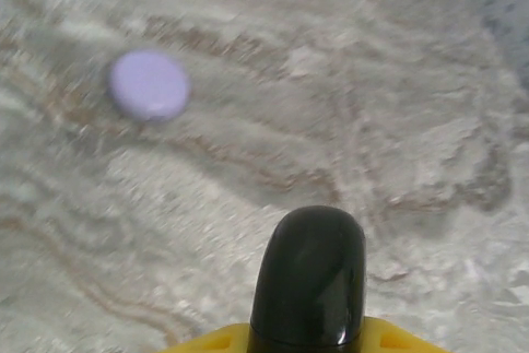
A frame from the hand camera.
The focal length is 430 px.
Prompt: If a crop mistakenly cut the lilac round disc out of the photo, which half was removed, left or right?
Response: left

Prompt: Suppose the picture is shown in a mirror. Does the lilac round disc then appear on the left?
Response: no

